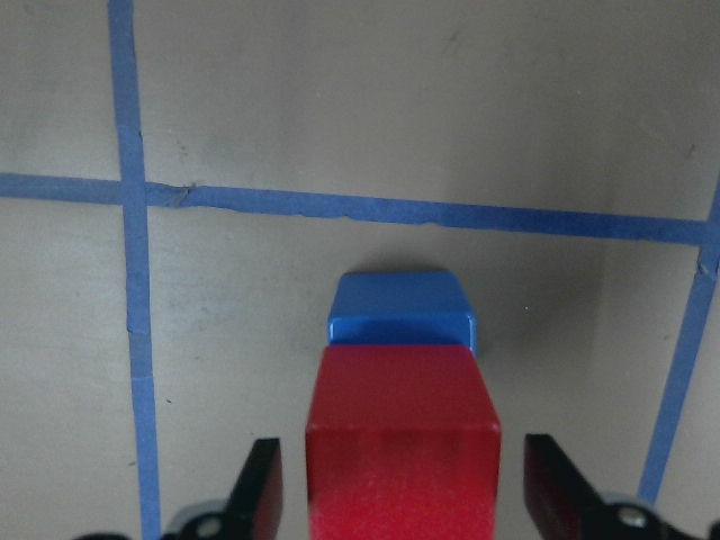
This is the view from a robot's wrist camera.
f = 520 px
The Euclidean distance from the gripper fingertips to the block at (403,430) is 2.8 cm.
